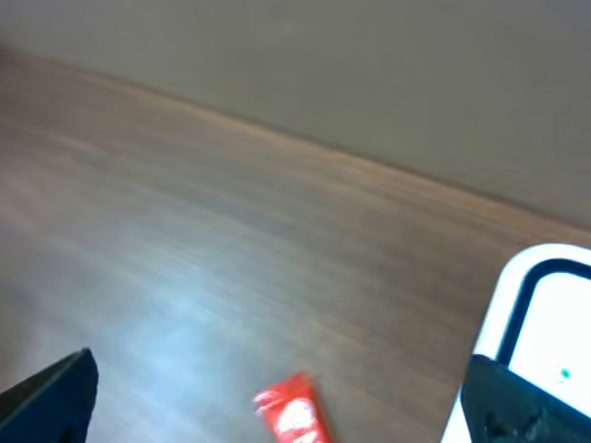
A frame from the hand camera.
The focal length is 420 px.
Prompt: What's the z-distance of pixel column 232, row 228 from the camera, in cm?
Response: 33.6

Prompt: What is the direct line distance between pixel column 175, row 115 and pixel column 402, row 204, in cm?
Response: 25.0

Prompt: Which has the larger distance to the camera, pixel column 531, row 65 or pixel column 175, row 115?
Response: pixel column 175, row 115

